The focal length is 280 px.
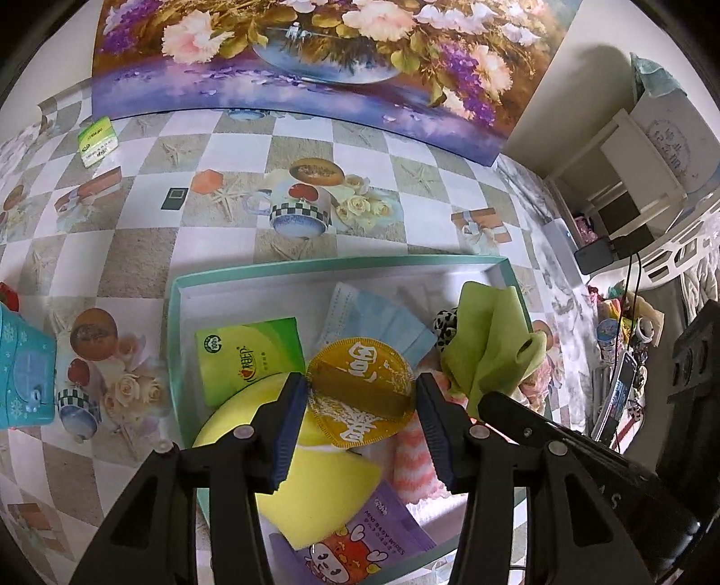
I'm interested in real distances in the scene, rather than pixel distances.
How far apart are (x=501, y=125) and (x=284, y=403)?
1.401ft

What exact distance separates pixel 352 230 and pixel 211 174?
14.1 centimetres

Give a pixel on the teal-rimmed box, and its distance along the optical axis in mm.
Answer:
(315, 265), 181 mm

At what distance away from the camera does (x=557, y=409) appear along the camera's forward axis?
254 millimetres

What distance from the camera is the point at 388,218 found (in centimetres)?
24.7

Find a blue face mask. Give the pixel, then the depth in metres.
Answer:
[377,315], 0.183 metres

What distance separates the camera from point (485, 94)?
254mm

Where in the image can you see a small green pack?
[96,140]

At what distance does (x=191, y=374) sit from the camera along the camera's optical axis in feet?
0.461

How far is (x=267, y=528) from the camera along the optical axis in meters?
0.133

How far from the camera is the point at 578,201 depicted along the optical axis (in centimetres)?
54.8

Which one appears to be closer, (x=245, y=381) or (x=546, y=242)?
(x=245, y=381)

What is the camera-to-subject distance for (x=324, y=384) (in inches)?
4.55

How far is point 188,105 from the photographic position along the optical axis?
21.0 centimetres

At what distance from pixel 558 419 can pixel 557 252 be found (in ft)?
0.837

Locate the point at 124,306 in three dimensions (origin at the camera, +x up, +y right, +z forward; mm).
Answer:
(2, -171, 148)

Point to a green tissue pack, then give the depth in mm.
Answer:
(247, 356), 146 mm

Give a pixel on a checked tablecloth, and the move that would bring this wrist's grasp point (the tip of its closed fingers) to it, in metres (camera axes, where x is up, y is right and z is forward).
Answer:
(135, 234), offset (0.095, -0.181, 0.033)

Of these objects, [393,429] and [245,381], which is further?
[245,381]

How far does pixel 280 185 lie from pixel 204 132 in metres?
0.121

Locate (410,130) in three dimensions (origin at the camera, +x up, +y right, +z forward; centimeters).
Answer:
(23.1, 6.7, 30.0)

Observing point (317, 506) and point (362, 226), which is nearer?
point (317, 506)

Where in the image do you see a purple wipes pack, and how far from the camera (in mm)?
(365, 544), 121 mm
